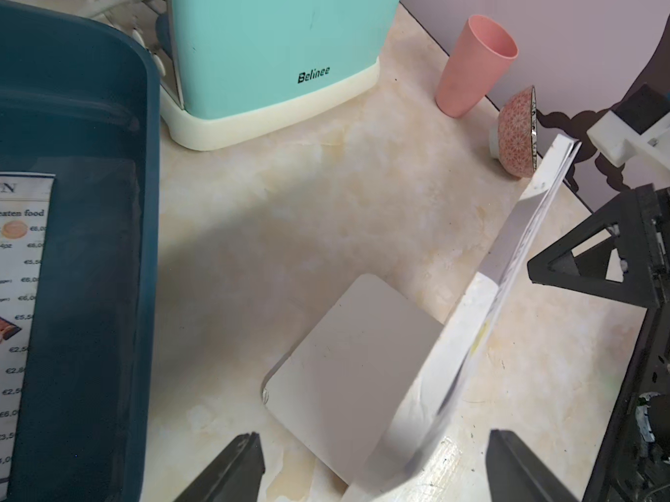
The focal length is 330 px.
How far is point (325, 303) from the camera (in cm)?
31.0
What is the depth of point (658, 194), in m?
0.206
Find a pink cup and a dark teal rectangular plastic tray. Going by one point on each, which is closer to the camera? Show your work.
Pink cup: at (481, 59), depth ≈ 42.4 cm
Dark teal rectangular plastic tray: at (28, 90), depth ≈ 25.1 cm
Depths: 25.1 < 42.4
Closer: dark teal rectangular plastic tray
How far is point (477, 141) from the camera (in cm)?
50.9
